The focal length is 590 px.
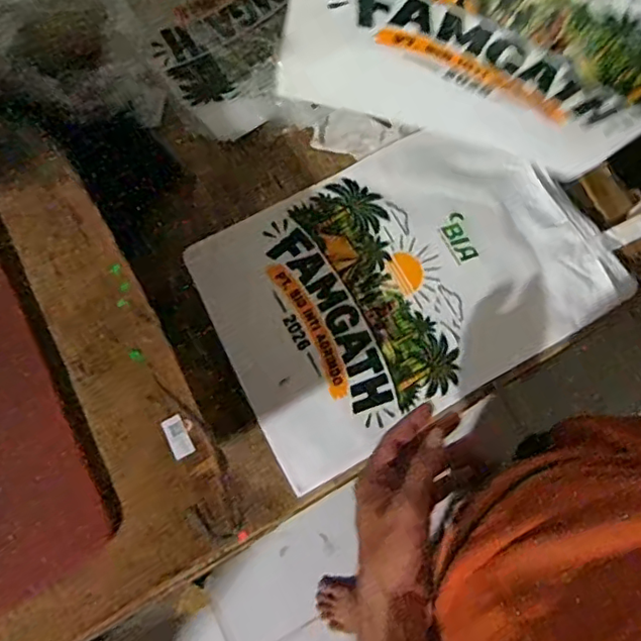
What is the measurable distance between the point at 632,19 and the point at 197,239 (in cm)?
49.5

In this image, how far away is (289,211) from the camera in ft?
2.29

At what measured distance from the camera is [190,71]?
732 mm

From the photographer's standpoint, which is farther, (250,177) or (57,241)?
(250,177)

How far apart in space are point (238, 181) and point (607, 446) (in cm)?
49.6

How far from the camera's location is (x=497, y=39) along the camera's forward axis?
1.345ft

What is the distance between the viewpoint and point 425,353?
0.63 metres

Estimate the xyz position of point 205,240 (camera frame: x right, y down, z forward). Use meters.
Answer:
(-0.127, -0.092, 0.693)

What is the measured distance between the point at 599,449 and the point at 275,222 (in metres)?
0.43

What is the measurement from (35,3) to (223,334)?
0.41 metres

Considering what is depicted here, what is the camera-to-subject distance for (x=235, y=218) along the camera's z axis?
707mm

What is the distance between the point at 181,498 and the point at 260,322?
235mm

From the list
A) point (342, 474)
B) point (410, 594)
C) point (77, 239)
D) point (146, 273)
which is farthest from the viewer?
point (146, 273)

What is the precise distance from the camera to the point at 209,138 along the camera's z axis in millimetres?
719

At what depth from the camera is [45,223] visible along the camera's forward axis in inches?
22.11

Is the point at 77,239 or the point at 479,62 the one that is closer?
the point at 479,62

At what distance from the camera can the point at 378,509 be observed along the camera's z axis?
450mm

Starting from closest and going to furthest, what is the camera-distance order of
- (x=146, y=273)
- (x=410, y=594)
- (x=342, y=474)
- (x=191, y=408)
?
(x=410, y=594) < (x=191, y=408) < (x=342, y=474) < (x=146, y=273)

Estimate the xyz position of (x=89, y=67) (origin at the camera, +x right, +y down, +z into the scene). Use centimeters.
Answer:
(-26.0, -29.2, 70.9)

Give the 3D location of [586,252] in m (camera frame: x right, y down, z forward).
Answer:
(0.296, -0.075, 0.619)

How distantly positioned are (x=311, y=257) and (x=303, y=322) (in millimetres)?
78

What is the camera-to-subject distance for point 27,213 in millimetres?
565

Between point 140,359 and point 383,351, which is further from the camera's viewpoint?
point 383,351
